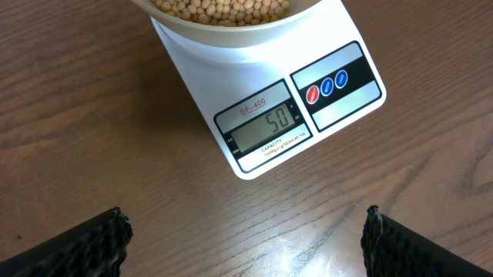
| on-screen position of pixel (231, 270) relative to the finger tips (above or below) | Below |
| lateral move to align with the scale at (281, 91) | Right 2.9 cm |
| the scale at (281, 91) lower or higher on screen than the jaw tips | Higher |
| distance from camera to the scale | 21.3 cm |
